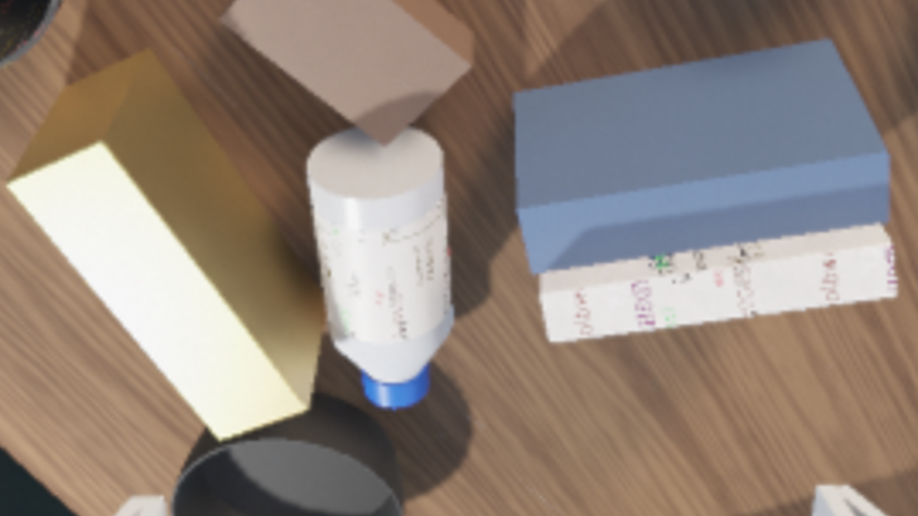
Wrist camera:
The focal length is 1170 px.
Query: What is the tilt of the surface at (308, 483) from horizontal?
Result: about 0 deg
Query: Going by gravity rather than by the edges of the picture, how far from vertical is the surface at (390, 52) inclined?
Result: about 90 deg
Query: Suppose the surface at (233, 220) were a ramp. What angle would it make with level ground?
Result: about 90 deg
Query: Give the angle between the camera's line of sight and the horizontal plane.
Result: about 51 deg
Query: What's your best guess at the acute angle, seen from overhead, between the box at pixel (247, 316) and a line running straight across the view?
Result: about 64 deg
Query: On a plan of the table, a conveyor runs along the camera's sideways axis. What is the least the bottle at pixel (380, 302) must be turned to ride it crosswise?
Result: about 4 deg
